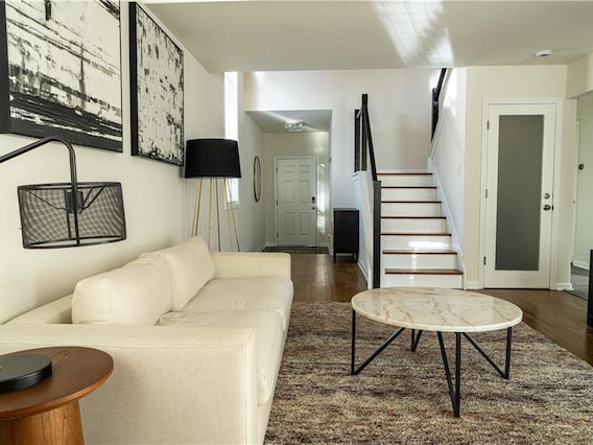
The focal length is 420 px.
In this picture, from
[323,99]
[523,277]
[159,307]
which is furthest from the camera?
[323,99]

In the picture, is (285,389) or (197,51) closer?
(285,389)

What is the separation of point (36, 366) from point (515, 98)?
490 centimetres

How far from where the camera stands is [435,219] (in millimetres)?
5107

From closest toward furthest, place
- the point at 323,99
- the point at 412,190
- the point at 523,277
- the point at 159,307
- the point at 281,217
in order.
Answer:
the point at 159,307 < the point at 523,277 < the point at 412,190 < the point at 323,99 < the point at 281,217

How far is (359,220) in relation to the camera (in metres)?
6.22

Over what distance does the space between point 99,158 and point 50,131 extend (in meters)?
0.46

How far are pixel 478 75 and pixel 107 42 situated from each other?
150 inches

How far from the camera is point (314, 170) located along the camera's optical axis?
28.7 feet

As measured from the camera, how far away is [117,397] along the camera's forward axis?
1322 mm

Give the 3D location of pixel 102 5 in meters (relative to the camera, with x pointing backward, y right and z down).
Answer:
(-2.21, -1.03, -1.16)

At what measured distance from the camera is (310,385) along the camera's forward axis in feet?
7.45

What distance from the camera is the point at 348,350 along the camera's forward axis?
279 cm

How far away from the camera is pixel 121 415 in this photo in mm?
1338

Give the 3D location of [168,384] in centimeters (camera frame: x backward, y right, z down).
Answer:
(-130, -40, 51)

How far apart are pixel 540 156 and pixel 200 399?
4.57 meters

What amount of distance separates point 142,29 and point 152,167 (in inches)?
35.2

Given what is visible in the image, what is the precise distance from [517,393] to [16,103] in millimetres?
2672

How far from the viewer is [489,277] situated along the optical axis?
4.69 metres

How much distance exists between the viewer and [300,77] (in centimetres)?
679

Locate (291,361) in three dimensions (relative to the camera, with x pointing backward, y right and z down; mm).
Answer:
(-2592, -30, 863)

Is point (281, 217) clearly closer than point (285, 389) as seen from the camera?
No
